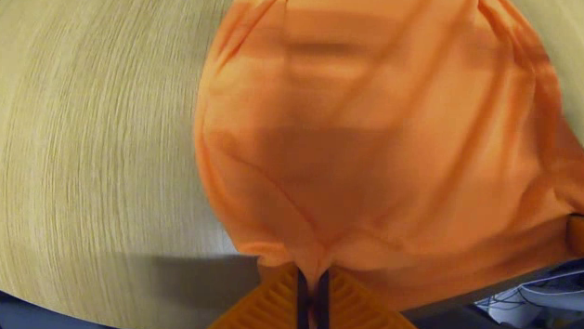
### How far from the camera would you say the orange shirt at (379, 103) is?
1: 183 millimetres 2: 321 millimetres
1: 183 millimetres

### How far from the camera would you say the point at (201, 84) is?
1: 42 millimetres 2: 374 millimetres 3: 87 millimetres 4: 180 millimetres
4: 180 millimetres

### How far from the camera would you say the point at (105, 305) is?
1: 292 millimetres 2: 150 millimetres 3: 77 millimetres
2: 150 millimetres

### How far from the camera would you say the point at (529, 114) is?
1: 275 millimetres 2: 186 millimetres
2: 186 millimetres

### How far from the camera would you say the point at (133, 68) is?
1: 184 millimetres 2: 349 millimetres
1: 184 millimetres

### How far from the camera would you say the point at (206, 321) is?
1: 155 millimetres 2: 230 millimetres
1: 155 millimetres

### What distance is the point at (131, 42) from the camera at?
1: 189 millimetres 2: 390 millimetres
1: 189 millimetres

